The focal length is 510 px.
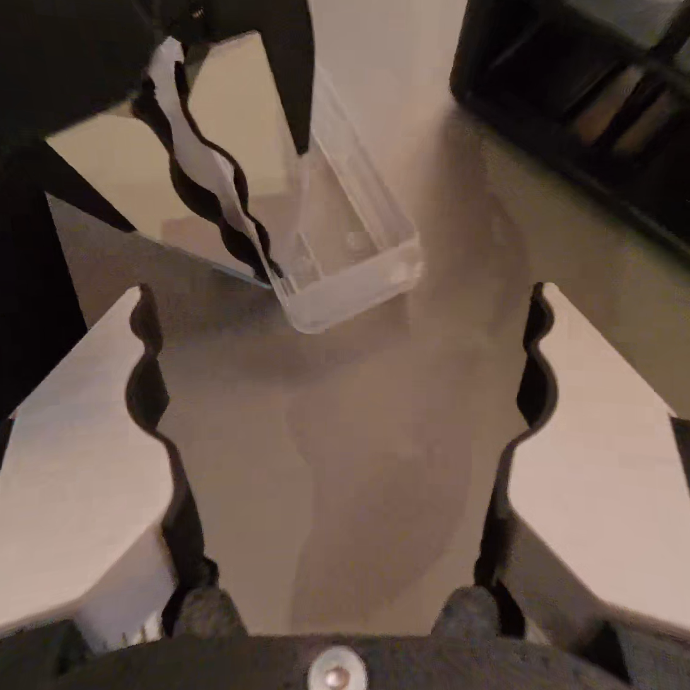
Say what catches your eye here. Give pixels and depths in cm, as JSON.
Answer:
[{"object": "beige table", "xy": [393, 476], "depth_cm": 19.8}]

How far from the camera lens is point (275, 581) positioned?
0.617 ft

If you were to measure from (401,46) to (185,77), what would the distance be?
0.540 feet

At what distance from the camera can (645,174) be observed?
210mm

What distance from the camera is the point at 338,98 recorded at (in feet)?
0.80

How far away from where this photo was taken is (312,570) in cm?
18.9

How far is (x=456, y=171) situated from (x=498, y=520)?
0.637ft

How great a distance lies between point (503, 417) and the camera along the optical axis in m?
0.20

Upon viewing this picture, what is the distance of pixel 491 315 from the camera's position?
0.706 feet

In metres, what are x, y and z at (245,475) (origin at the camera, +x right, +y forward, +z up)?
(-0.039, 0.199, -0.050)

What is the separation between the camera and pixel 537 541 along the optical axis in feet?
0.22

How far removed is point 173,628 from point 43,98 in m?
0.19

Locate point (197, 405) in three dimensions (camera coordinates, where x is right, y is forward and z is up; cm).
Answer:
(-6.0, 20.6, -2.4)

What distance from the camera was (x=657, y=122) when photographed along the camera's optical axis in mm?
195

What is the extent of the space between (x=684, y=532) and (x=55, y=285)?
0.24 m

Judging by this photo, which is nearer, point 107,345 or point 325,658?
point 325,658
